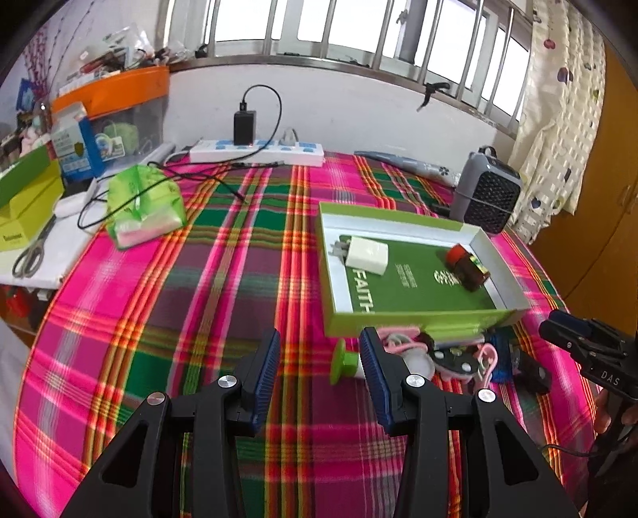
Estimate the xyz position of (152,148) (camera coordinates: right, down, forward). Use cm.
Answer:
(-39.7, -29.6, 43.7)

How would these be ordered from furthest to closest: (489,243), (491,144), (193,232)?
1. (491,144)
2. (489,243)
3. (193,232)

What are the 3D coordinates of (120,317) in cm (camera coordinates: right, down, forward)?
(-17.5, 4.2, 16.3)

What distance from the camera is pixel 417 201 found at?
392 mm

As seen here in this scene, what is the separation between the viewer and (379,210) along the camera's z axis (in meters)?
0.27

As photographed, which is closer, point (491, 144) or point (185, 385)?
point (185, 385)

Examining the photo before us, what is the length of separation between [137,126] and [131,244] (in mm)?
341

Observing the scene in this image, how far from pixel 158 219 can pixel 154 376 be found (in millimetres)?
164

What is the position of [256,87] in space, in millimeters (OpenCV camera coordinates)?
(-148, -444, 459)

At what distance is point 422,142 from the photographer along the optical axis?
0.60 metres

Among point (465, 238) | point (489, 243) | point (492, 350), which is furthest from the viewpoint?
point (465, 238)

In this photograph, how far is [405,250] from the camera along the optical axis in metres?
0.28

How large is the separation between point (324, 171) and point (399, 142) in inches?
13.59

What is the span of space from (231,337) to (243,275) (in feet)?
0.21

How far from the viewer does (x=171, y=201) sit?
23.0cm

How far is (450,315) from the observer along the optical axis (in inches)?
7.06

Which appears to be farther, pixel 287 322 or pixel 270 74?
pixel 270 74

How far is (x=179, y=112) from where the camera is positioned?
1.496 feet

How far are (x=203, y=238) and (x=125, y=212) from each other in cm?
9.9

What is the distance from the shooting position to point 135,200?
0.21 metres

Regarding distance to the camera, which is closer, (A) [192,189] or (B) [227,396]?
(B) [227,396]

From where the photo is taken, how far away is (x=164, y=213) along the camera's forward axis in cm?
22.3

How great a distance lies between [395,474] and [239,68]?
72.8cm
